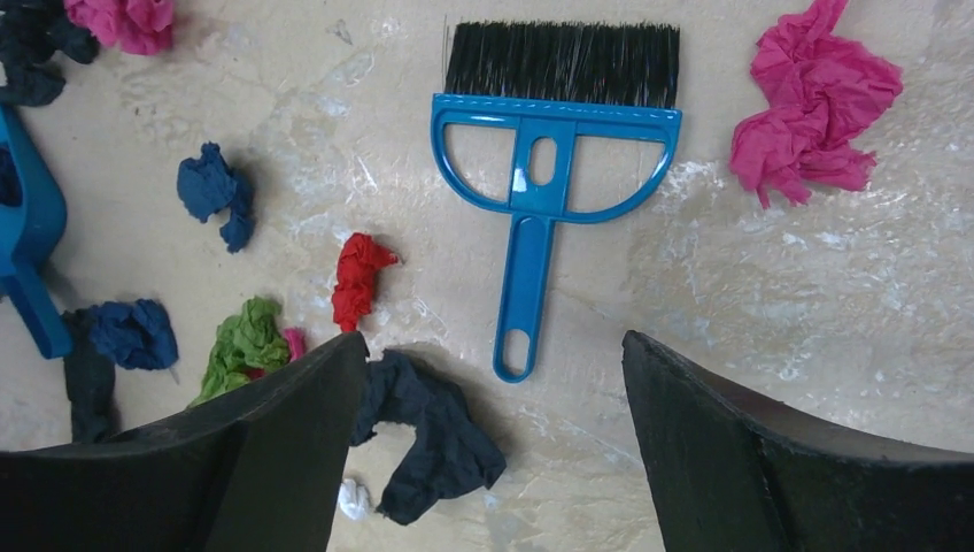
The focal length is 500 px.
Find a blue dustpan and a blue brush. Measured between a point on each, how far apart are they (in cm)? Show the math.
Blue dustpan: at (31, 213), depth ≈ 31.8 cm
Blue brush: at (559, 81), depth ≈ 20.8 cm
Gap in the image plane ≈ 32.9 cm
Depth gap = 31.8 - 20.8 = 11.0 cm
Distance = √(gap in the image plane² + depth gap²) = √(32.9² + 11.0²) = 34.7 cm
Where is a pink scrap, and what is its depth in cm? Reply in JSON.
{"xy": [829, 85], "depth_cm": 15.9}
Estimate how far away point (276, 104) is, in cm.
26.4
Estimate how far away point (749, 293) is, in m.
0.20
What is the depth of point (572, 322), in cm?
22.2
